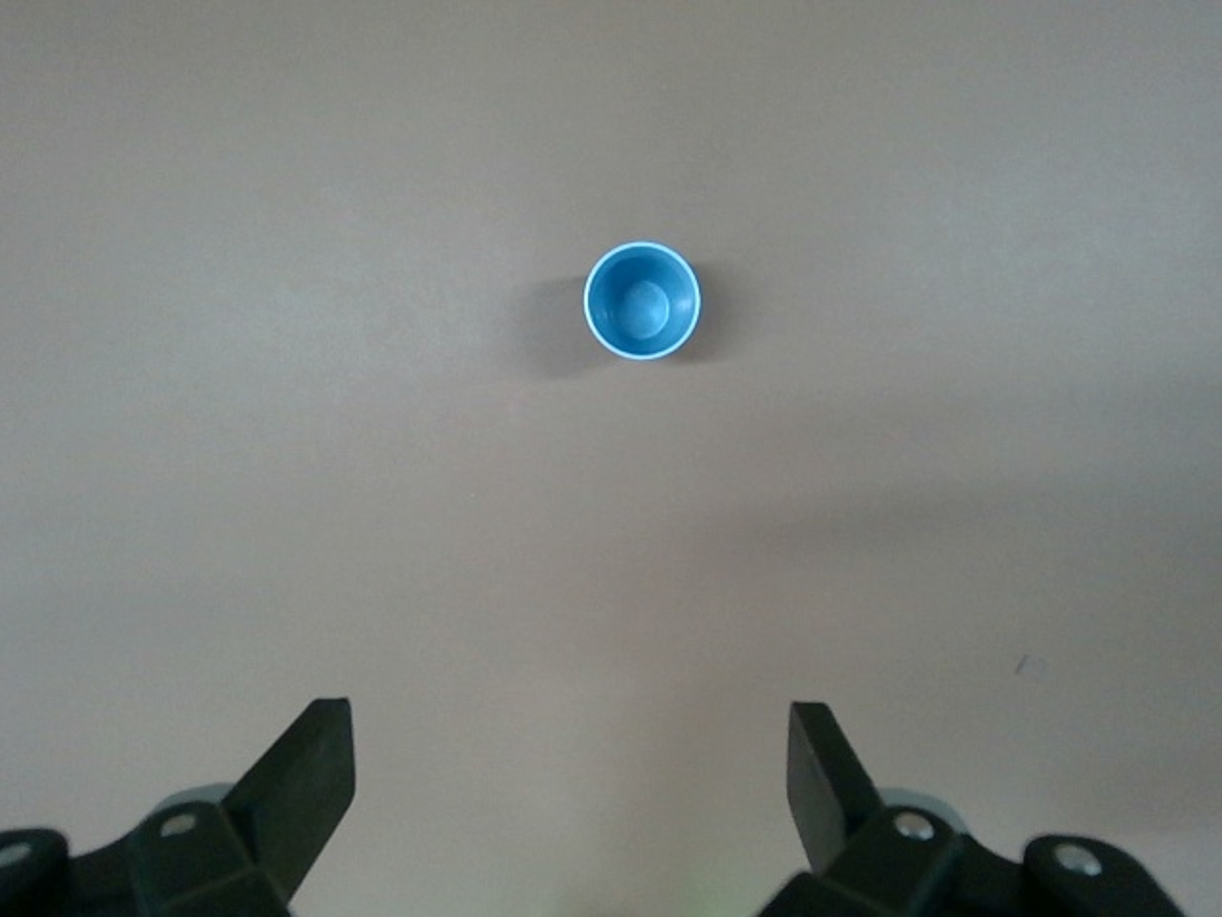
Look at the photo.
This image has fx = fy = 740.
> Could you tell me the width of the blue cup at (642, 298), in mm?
I'd estimate 85 mm.
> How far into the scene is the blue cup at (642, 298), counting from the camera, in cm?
I'd estimate 58.6 cm.
